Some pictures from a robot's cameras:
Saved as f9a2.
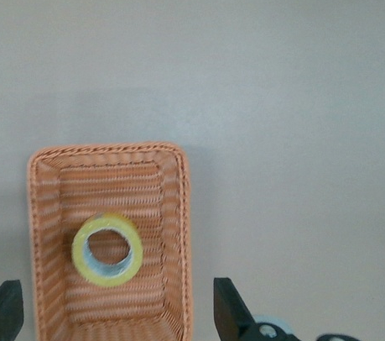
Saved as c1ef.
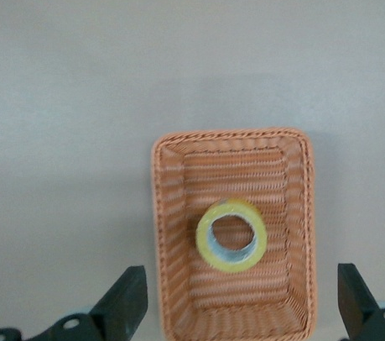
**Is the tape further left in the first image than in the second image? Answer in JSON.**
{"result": "yes"}

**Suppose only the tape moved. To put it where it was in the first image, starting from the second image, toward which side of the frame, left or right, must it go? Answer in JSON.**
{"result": "left"}

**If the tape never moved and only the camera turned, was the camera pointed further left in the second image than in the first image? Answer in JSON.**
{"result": "yes"}

